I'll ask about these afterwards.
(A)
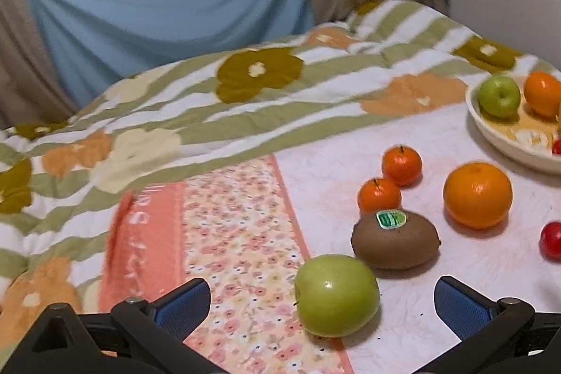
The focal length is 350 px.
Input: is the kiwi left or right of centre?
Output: right
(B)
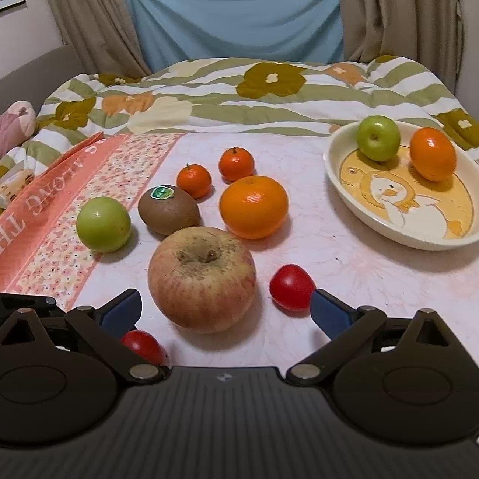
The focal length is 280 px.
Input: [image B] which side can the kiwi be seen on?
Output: left
